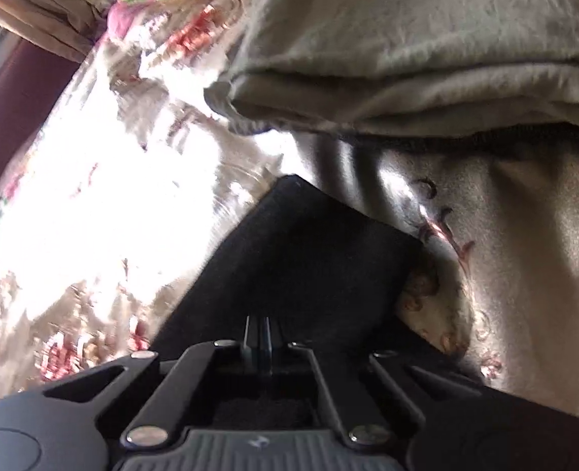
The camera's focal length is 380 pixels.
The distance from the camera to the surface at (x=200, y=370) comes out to 7.9 centimeters.
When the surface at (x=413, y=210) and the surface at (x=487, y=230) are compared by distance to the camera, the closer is the surface at (x=487, y=230).
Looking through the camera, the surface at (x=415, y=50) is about 12.0 centimeters away.
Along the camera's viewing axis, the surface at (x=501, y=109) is 11.4 centimeters out.
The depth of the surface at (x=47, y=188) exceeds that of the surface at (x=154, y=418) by 55.1 centimeters.
